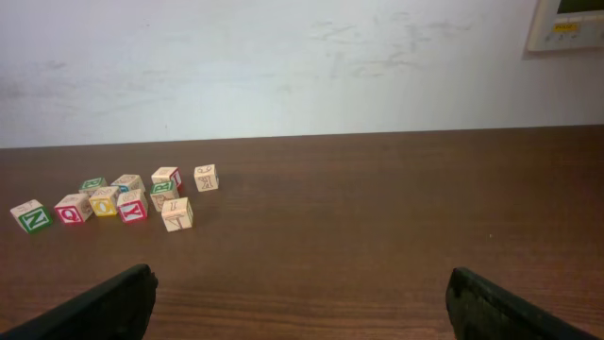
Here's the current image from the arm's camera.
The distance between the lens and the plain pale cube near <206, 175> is 18.1 in.
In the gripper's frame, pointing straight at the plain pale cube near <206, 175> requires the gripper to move down.
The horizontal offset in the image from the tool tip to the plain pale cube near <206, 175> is 5.6 in left.
